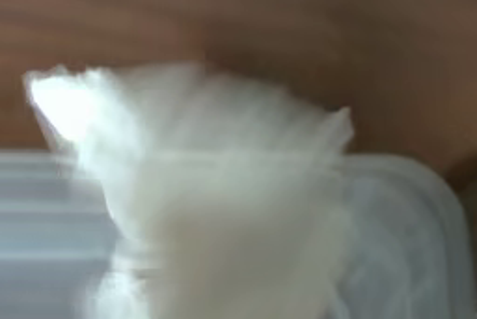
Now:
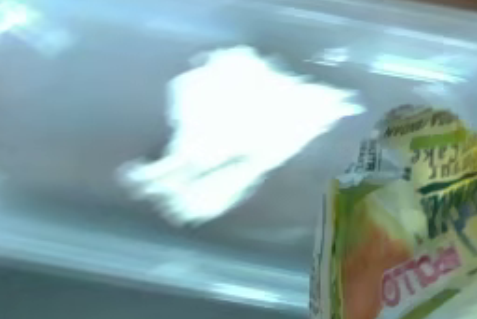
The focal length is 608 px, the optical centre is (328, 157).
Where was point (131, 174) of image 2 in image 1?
out of view
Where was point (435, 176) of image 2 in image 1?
out of view
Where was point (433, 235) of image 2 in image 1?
moved
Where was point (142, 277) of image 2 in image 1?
out of view
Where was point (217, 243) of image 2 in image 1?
out of view
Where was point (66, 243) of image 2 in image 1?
out of view
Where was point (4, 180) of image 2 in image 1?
out of view
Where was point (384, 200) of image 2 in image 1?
moved
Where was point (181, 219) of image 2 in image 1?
out of view
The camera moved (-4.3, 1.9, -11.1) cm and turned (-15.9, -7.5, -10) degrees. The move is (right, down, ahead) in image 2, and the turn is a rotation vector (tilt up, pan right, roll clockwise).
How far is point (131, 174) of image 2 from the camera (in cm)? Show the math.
Same point in image 1: out of view, so can't triangulate
Depth ≈ 35.4 cm
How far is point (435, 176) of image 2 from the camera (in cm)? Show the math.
Same point in image 1: out of view, so can't triangulate
Depth ≈ 12.0 cm
